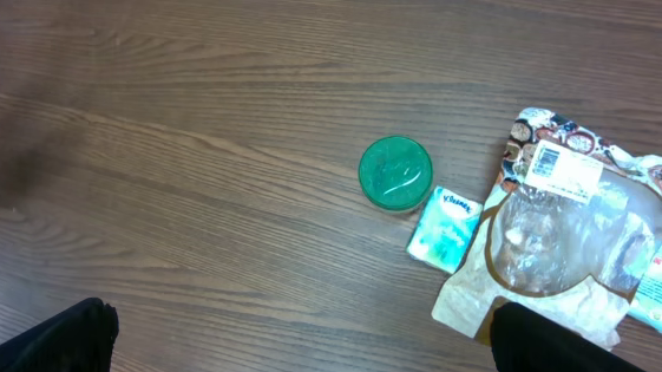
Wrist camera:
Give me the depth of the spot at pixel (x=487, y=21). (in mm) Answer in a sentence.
The depth of the spot at pixel (x=487, y=21) is 434 millimeters.

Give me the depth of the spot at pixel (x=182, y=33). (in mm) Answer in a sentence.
The depth of the spot at pixel (x=182, y=33) is 509 millimeters.

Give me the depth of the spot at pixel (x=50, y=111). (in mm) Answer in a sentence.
The depth of the spot at pixel (x=50, y=111) is 533 millimeters.

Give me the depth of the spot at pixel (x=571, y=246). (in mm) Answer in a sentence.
The depth of the spot at pixel (x=571, y=246) is 326 millimeters.

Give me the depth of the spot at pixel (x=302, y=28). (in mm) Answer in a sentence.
The depth of the spot at pixel (x=302, y=28) is 475 millimeters.

